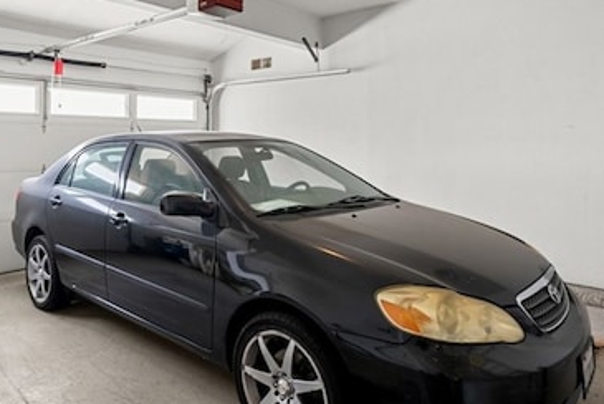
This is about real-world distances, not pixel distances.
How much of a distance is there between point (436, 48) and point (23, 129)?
419cm

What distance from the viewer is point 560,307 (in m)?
2.01

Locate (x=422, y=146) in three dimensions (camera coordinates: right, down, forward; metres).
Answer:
(1.17, -0.58, 4.80)

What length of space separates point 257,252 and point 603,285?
333 centimetres

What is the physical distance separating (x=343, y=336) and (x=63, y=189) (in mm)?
2245

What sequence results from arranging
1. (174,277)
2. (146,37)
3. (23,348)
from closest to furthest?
(174,277) < (23,348) < (146,37)

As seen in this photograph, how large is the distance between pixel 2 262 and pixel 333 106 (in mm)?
3824

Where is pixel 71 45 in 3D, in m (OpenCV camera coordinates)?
(-2.27, -1.54, 4.23)

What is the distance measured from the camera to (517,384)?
1641 mm

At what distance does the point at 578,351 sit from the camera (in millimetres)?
1887

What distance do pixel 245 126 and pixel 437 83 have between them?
8.40ft

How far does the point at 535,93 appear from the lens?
4168mm

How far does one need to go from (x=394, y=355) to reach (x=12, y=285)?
3721 mm

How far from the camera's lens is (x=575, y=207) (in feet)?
13.6

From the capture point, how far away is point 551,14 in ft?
13.1

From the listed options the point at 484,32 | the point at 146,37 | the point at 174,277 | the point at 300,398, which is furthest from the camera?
the point at 146,37

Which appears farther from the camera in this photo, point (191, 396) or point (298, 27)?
point (298, 27)

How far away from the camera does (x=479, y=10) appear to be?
14.1 feet

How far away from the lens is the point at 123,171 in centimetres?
271

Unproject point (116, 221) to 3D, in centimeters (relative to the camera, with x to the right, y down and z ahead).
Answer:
(-106, 10, 258)

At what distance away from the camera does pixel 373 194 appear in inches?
109

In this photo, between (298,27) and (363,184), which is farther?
(298,27)

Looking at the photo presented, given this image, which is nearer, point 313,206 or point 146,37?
point 313,206
